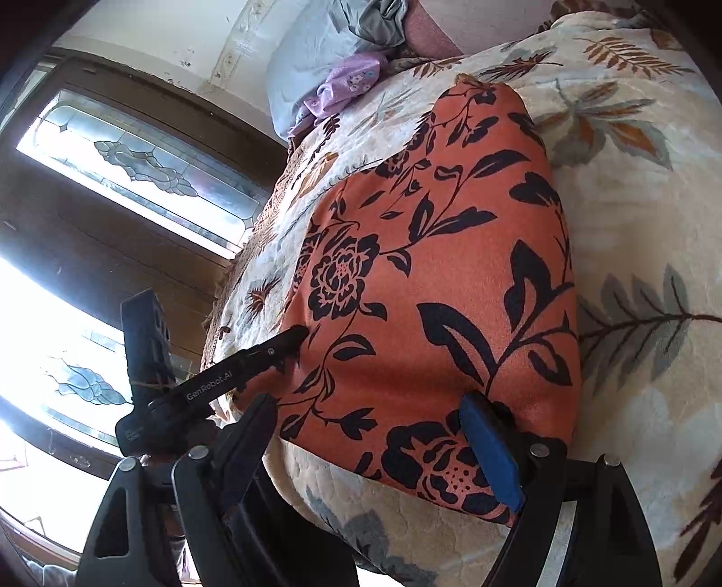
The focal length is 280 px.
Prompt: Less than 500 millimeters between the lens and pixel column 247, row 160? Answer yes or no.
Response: No

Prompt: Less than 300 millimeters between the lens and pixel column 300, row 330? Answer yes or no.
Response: Yes

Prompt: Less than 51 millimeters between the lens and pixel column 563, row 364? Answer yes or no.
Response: No

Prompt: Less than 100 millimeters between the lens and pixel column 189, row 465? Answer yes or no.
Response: Yes

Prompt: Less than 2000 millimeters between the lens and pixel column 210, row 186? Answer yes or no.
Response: Yes

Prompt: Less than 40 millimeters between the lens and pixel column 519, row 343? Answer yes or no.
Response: No

